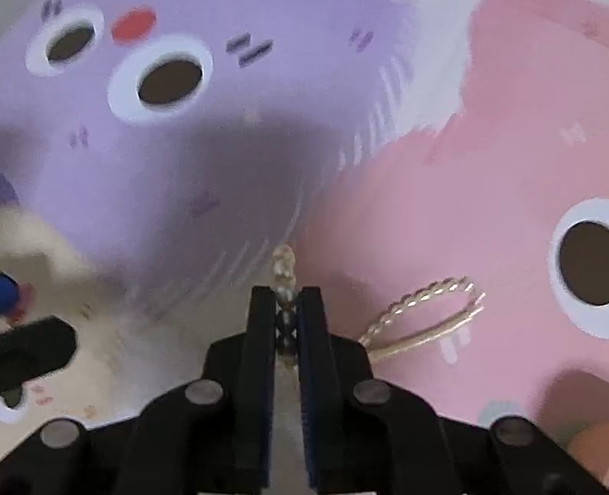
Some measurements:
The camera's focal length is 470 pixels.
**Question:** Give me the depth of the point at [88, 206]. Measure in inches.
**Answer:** About 9.0 inches.

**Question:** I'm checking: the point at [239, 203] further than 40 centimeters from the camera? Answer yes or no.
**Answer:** No.

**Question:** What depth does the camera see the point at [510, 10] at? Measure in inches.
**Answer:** About 9.6 inches.

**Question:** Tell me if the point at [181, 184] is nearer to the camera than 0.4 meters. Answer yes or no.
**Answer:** Yes.

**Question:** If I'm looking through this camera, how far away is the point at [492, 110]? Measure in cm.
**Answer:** About 22.2 centimeters.

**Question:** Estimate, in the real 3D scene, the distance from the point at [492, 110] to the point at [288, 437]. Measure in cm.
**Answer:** About 18.5 centimeters.

